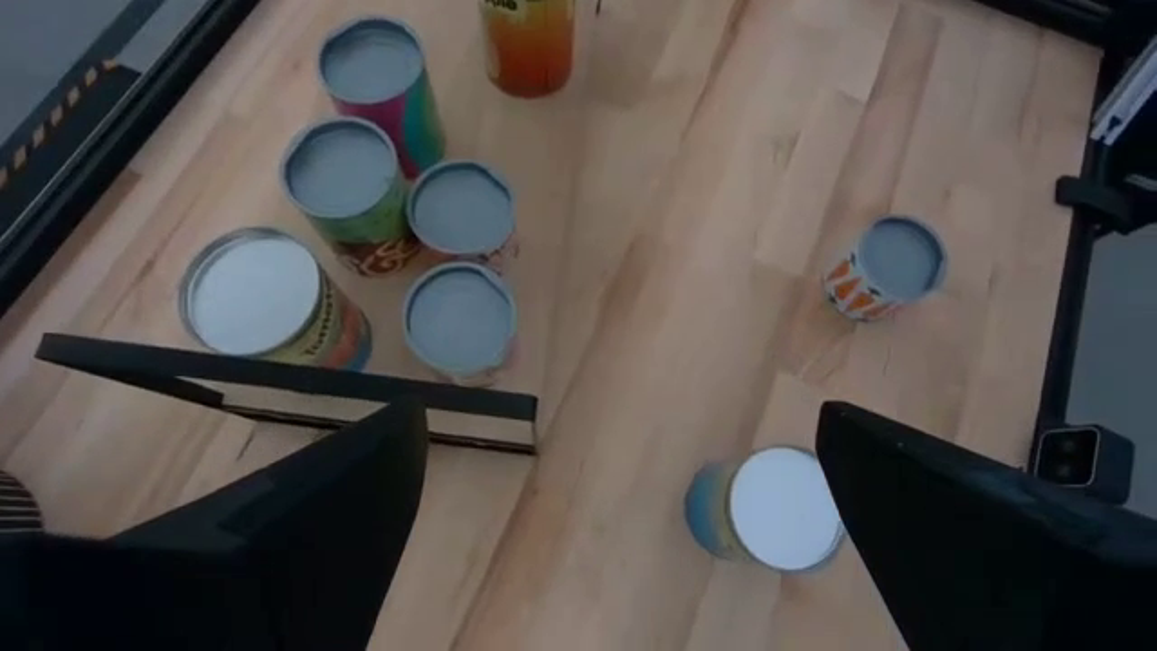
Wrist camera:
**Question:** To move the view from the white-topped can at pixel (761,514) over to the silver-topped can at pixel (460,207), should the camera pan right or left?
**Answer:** left

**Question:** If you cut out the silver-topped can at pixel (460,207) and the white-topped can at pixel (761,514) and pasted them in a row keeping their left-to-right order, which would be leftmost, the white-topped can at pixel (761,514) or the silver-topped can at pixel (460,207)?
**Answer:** the silver-topped can

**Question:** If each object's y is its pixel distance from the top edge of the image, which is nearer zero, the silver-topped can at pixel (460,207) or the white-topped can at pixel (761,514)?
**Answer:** the silver-topped can

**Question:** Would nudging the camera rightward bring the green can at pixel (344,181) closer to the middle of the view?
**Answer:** no

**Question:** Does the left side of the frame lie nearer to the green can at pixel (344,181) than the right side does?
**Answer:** yes

